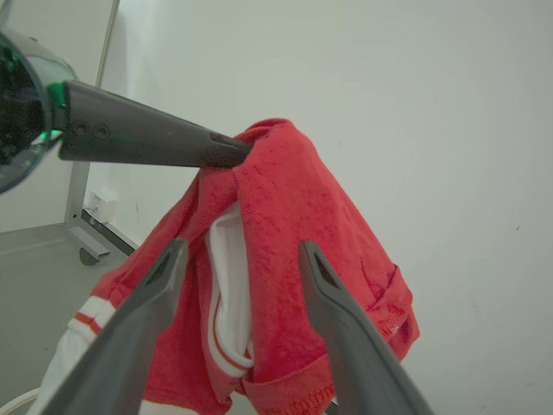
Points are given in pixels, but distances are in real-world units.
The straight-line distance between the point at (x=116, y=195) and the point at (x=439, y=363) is 103.3 centimeters.
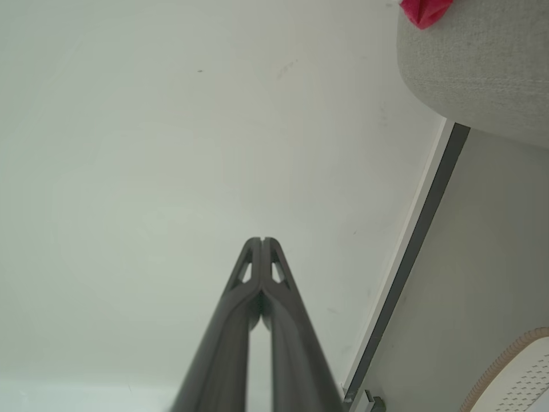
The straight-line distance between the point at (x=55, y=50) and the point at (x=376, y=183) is 71.2 centimeters.
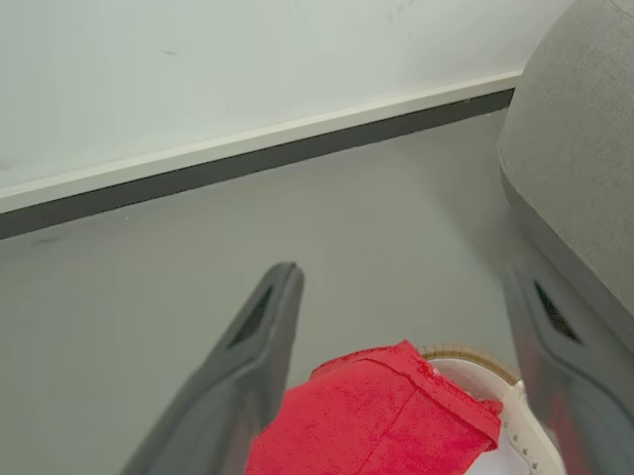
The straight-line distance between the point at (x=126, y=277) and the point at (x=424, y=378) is 40.0 centimeters.
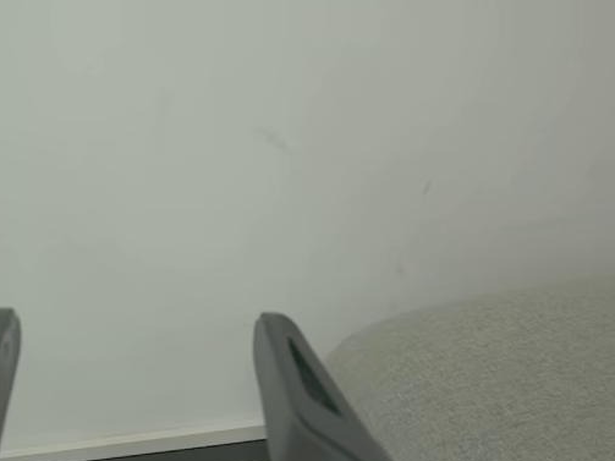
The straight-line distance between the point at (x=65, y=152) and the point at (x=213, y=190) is 16.4 centimeters.
